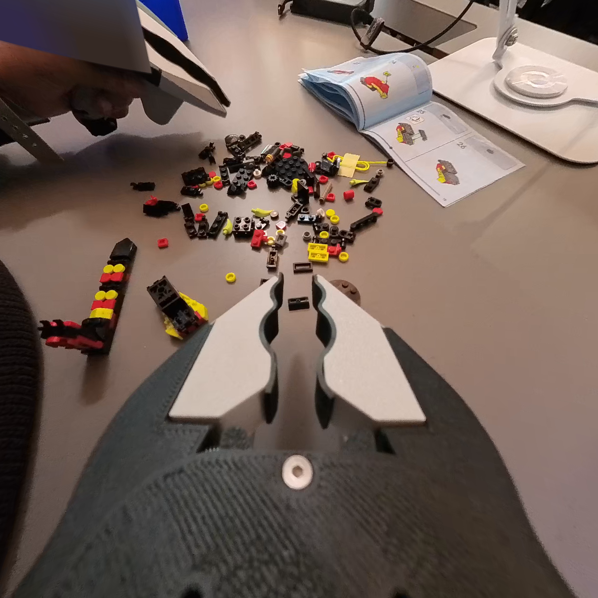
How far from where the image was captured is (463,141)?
0.263m

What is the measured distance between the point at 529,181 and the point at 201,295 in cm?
31.6

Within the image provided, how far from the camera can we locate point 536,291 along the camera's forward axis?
18.8 cm

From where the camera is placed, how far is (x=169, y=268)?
0.213m

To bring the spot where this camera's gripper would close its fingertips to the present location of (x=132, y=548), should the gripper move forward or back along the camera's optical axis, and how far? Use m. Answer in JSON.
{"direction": "back", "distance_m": 0.112}

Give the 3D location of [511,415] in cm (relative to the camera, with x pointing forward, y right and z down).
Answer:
(15.4, 13.0, 7.2)

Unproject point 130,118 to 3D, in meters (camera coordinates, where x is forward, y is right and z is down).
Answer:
(0.312, -0.210, -0.225)

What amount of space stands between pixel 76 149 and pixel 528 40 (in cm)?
60.5

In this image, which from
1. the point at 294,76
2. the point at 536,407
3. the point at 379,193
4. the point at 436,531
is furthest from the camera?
the point at 294,76

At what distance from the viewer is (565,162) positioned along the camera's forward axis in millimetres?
245

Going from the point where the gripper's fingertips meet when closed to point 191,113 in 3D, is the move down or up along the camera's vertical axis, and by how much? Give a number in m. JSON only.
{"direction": "up", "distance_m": 0.214}

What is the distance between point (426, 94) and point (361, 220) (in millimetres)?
203

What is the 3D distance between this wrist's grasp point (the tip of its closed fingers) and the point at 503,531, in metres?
0.127

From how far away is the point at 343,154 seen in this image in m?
0.265

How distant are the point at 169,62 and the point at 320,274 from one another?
23.2 cm

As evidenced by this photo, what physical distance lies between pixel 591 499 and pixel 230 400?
20.4 centimetres

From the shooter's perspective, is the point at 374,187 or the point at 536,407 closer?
the point at 536,407

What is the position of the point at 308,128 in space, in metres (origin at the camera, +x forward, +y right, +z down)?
(0.287, 0.010, -0.195)

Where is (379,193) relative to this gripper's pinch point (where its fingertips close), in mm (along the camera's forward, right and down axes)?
(86, 77, -86)

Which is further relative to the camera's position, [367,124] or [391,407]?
[367,124]

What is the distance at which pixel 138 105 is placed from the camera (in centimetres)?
32.2

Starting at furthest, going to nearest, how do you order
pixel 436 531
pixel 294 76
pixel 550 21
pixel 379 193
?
1. pixel 550 21
2. pixel 294 76
3. pixel 379 193
4. pixel 436 531

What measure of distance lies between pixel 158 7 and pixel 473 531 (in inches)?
23.26

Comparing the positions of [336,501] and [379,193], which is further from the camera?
[379,193]

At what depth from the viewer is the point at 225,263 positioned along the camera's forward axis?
0.698 ft

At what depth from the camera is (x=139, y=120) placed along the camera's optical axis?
30.9 cm

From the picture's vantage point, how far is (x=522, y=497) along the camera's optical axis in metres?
0.137
